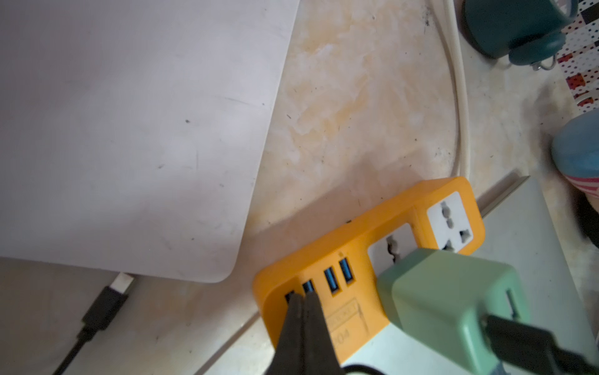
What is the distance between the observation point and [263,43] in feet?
0.401

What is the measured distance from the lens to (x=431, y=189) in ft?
0.471

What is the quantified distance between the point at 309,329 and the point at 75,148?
117 millimetres

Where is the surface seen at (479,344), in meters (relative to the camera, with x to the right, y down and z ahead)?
(0.062, 0.052, 0.073)

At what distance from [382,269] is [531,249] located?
7.49 inches

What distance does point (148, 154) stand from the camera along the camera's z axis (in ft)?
0.319

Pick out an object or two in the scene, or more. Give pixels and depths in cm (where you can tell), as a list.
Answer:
- black cable (534,344)
- black USB-C plug (107,302): 9.3 cm

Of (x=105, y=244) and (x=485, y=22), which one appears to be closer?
(x=105, y=244)

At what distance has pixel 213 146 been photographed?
10.7 centimetres

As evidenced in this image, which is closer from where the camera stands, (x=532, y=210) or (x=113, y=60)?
(x=113, y=60)

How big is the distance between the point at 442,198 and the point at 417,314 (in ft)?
0.257

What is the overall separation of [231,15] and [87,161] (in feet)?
0.324

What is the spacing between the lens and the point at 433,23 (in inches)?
7.91

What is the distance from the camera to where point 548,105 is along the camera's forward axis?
0.865 ft

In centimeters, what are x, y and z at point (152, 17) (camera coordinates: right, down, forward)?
(-7.3, -7.7, 10.3)

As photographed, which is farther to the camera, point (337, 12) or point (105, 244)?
point (337, 12)

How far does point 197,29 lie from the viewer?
110 millimetres

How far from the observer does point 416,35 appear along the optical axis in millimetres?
191
